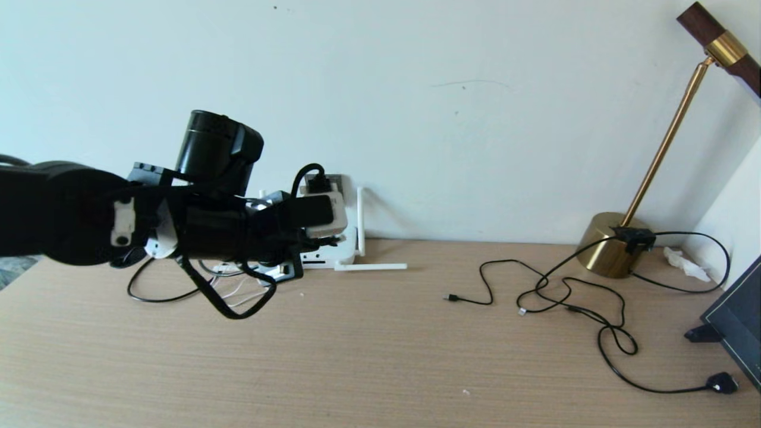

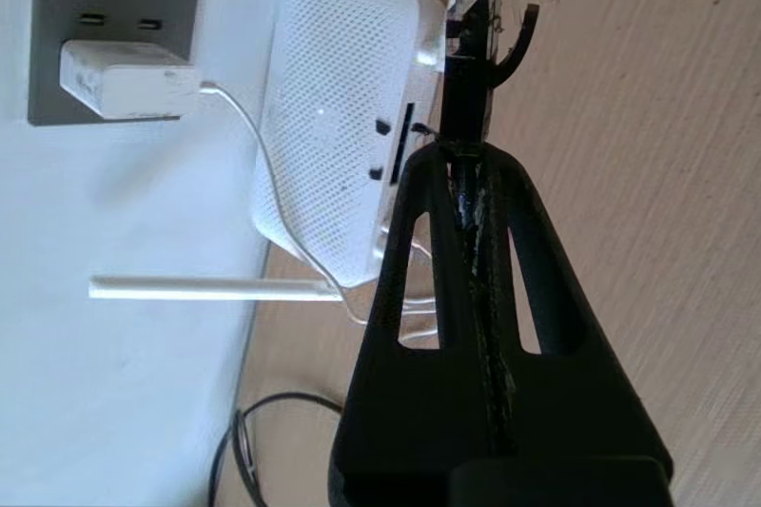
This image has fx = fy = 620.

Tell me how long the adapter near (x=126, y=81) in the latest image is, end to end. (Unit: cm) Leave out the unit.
7.1
